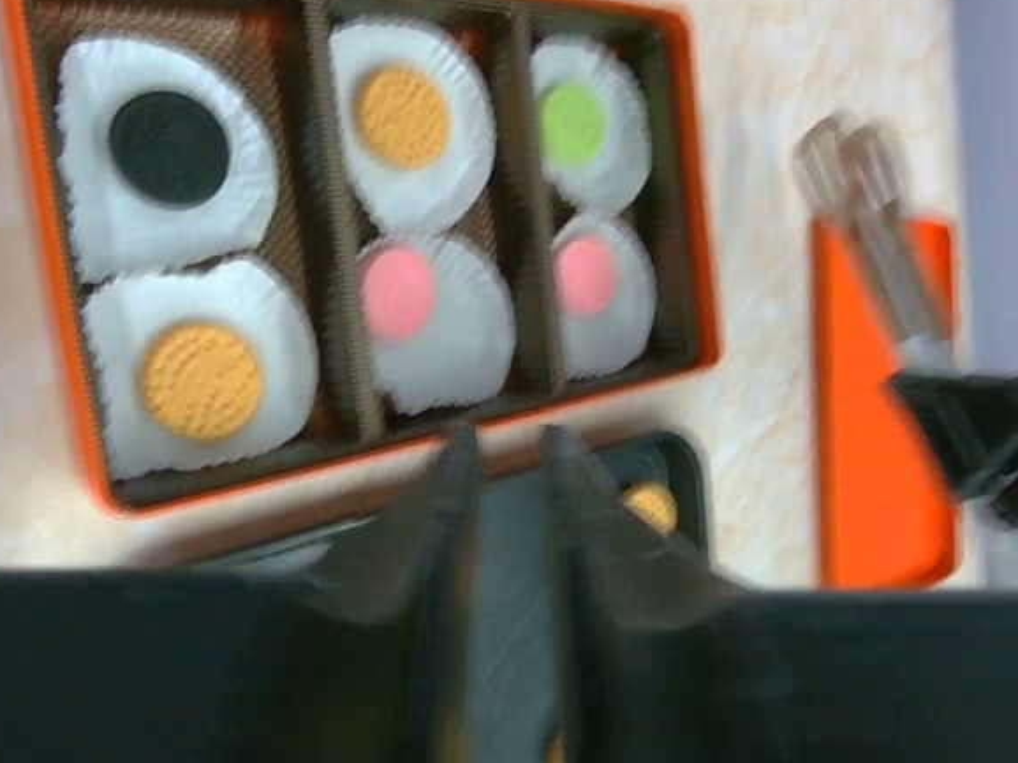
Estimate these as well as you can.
Which way does the orange cookie @ (198, 374) travel if it's shoved inward, toward the photo's middle, right or left?
Answer: right
Approaching the pink cookie @ (395, 268) to sweep it over to the orange cookie @ (198, 374): come at it from the left or right, in camera terms?
Answer: right
